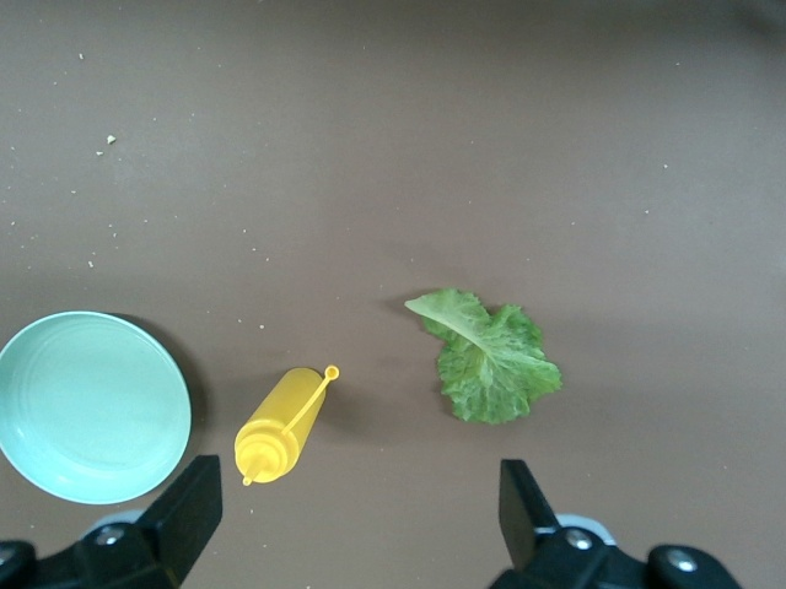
How far forward of the tool tip is the plate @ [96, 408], along the tool axis? A rough figure will do.
12 inches
How far forward of the tool tip is the leaf, along the tool axis? A rough figure will do.
12 inches
How far forward of the tool tip is the yellow bottle, along the tool axis? A rough figure will do.
7 inches
Is the yellow bottle within 1.6 inches of the gripper's line of approach?
Nope
